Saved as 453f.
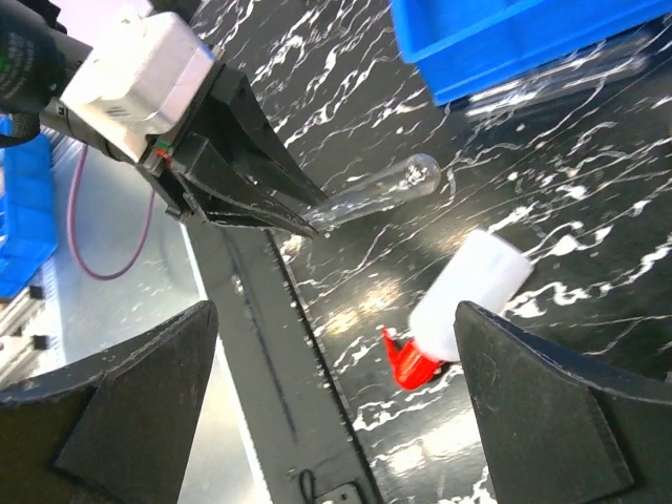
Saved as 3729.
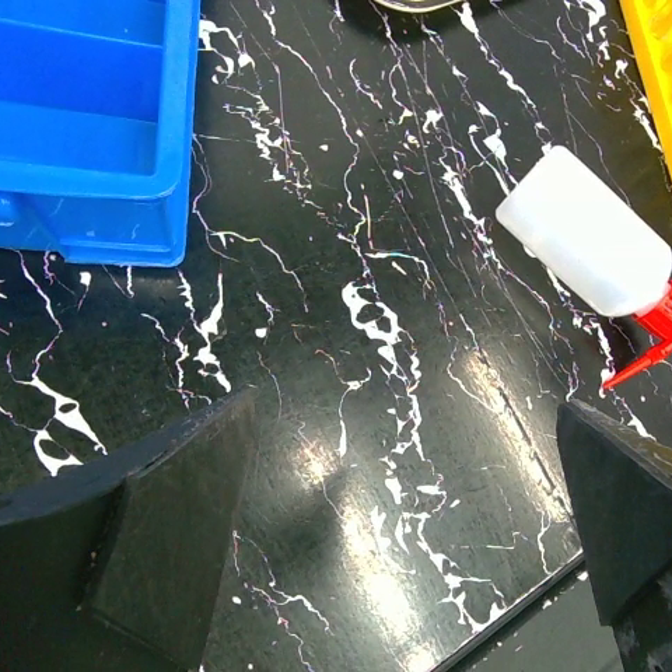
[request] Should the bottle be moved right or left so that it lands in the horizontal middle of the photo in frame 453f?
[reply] left
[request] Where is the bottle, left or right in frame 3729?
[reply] right
